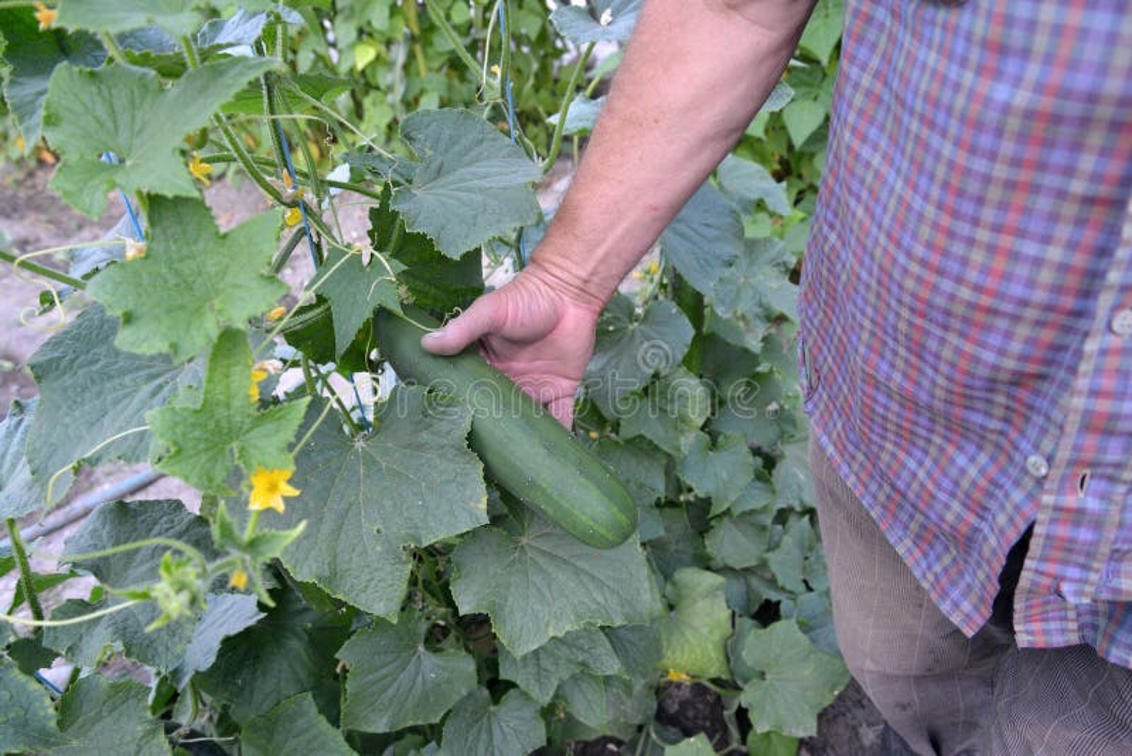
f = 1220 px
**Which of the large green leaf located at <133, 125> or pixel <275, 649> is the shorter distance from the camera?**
the large green leaf located at <133, 125>

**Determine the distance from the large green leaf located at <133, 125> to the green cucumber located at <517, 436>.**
approximately 32.5 cm

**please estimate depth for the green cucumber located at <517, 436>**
approximately 85.7 cm

